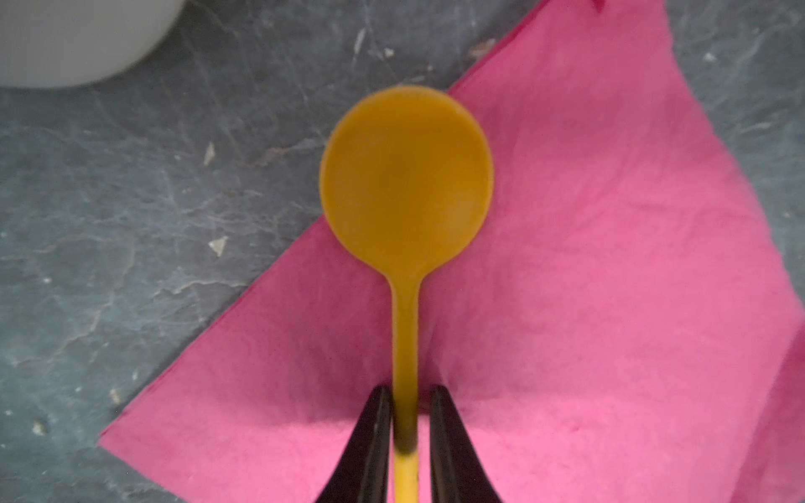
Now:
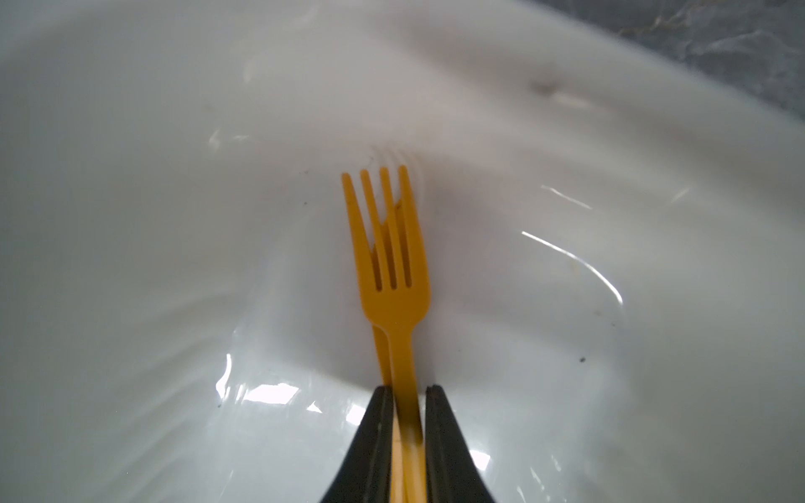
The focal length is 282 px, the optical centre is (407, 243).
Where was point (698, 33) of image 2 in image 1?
out of view
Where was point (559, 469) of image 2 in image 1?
out of view
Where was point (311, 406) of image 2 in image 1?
out of view
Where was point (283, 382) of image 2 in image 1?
out of view
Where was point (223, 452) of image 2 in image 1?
out of view
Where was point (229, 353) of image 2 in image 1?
out of view
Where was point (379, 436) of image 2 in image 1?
on the gripper
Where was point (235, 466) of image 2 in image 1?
out of view
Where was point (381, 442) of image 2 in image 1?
on the gripper
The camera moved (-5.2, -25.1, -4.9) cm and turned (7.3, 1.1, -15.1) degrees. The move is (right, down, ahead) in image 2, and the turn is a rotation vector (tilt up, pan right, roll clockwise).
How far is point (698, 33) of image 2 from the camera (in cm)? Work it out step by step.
Match in image 1: out of view, so can't triangulate
Depth by eye ≈ 8.6 cm
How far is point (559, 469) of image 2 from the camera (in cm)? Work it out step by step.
Match in image 1: out of view, so can't triangulate
Depth by eye ≈ 10.4 cm
